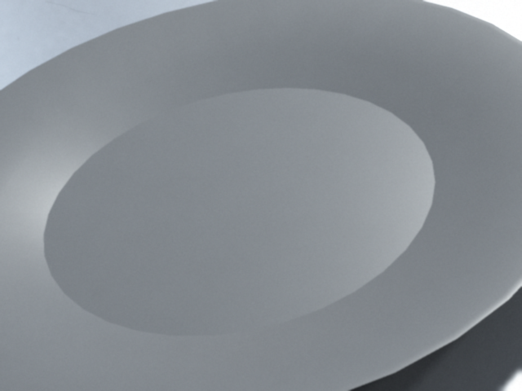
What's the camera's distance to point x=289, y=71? Somewhere near 583 mm.
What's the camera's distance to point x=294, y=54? Somewhere near 588 mm.
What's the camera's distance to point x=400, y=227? Somewhere near 489 mm.
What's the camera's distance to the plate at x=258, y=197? Somewhere near 519 mm.
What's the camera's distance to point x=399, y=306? Somewhere near 446 mm.
